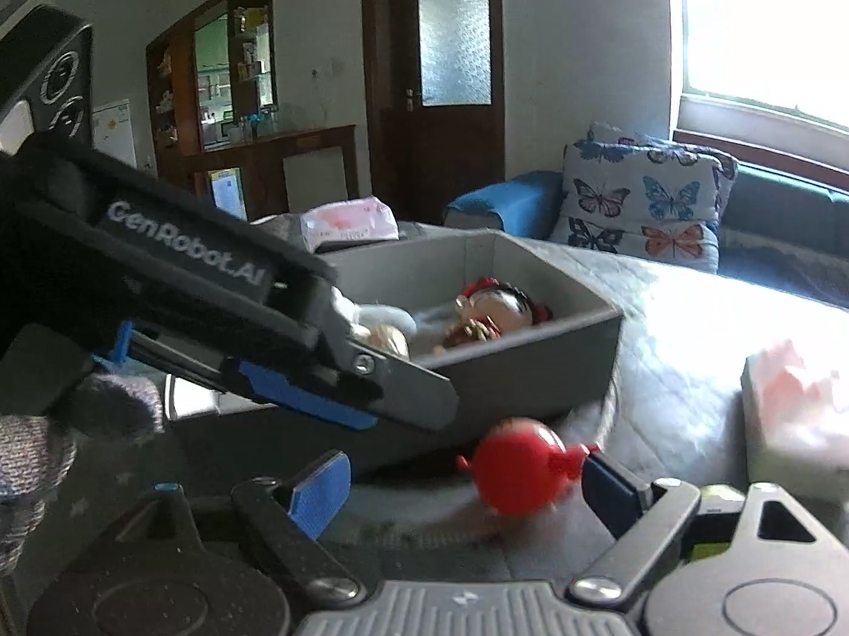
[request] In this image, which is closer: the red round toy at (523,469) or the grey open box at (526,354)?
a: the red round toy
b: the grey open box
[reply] a
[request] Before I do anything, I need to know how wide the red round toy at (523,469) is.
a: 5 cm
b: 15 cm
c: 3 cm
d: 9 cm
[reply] a
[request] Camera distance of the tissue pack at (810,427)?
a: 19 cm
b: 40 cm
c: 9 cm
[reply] a
